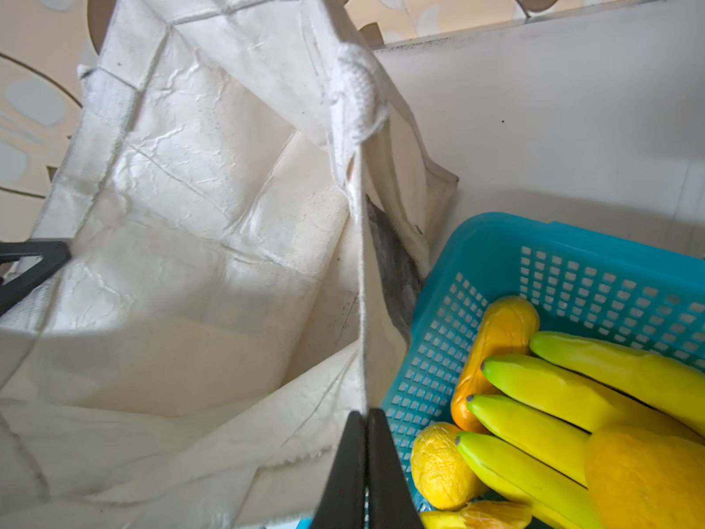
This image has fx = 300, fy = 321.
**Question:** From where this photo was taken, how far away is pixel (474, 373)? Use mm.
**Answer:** About 246 mm.

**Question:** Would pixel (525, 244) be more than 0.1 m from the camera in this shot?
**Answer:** yes

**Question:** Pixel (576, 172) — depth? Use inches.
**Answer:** 11.9 in or so.

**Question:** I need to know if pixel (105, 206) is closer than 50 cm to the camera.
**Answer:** yes

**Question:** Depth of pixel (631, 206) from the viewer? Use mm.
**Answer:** 266 mm.

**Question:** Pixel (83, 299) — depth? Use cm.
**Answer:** Looks like 25.3 cm.

